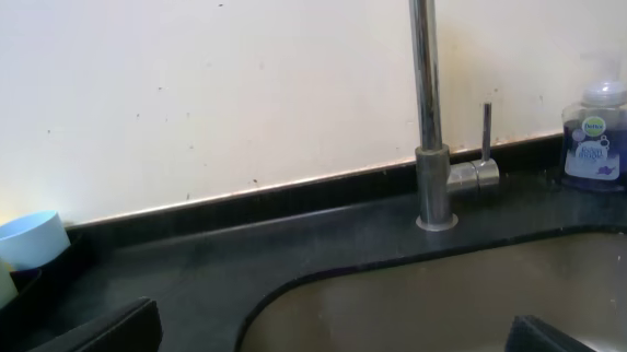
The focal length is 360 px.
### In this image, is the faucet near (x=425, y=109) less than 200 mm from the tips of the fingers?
nope

